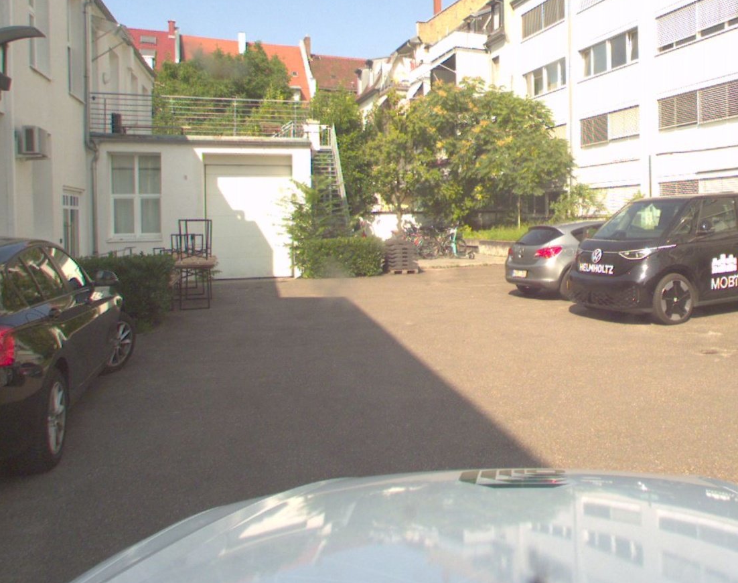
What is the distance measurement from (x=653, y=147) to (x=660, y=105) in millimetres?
1589

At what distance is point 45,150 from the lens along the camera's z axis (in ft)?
46.0

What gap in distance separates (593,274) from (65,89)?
13.8m

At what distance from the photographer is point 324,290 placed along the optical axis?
15.0 m

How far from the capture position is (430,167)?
91.6 feet

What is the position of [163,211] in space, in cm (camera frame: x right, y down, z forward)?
(-543, -225, 1939)

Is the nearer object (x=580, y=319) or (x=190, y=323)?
(x=580, y=319)

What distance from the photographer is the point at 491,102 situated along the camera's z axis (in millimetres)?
27781

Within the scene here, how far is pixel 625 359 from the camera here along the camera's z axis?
671cm

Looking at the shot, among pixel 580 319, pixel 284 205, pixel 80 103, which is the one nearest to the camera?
pixel 580 319

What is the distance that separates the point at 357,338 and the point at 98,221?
41.9 feet

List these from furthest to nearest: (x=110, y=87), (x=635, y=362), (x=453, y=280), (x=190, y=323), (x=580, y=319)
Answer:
(x=110, y=87), (x=453, y=280), (x=190, y=323), (x=580, y=319), (x=635, y=362)

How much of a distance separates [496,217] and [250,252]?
15.9 metres

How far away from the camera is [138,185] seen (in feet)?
64.5

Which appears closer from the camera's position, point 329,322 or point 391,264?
point 329,322

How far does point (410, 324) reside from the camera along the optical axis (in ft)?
31.7

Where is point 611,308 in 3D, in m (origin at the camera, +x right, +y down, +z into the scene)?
(3.52, 0.26, 8.95)

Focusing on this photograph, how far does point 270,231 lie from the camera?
810 inches

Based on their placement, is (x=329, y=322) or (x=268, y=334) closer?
(x=268, y=334)

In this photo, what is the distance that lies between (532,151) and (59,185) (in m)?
19.2

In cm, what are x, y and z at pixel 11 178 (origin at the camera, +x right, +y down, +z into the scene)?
(-625, -209, 1320)

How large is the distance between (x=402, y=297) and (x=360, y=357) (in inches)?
227

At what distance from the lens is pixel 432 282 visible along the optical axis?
1685 centimetres
